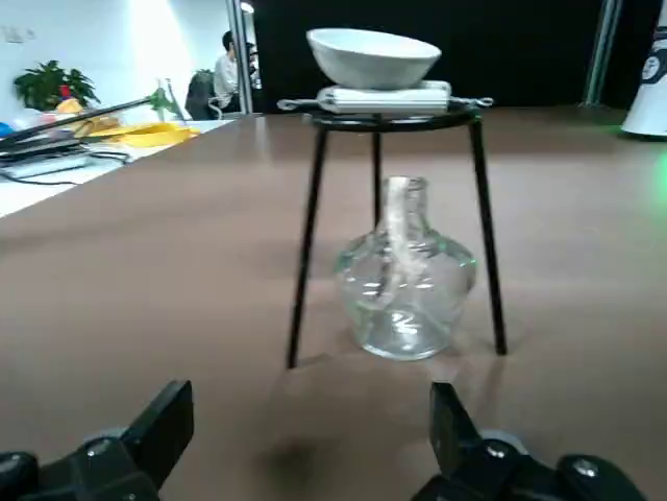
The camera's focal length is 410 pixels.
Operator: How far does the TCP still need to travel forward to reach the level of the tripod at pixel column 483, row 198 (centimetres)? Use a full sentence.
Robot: To be level with the tripod at pixel column 483, row 198, the gripper must still advance 5.4 cm.
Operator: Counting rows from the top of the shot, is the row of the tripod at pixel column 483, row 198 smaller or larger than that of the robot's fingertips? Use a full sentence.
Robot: The row number is smaller for the tripod at pixel column 483, row 198.
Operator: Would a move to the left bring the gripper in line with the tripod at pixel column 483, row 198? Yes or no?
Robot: no
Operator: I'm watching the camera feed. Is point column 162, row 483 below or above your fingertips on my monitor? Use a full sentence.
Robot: In the picture, point column 162, row 483 is below the fingertips.
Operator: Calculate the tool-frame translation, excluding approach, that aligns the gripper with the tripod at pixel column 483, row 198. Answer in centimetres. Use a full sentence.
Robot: To center the tripod at pixel column 483, row 198 on the tool axis, the gripper moves 8.0 cm to the right and 7.3 cm up.
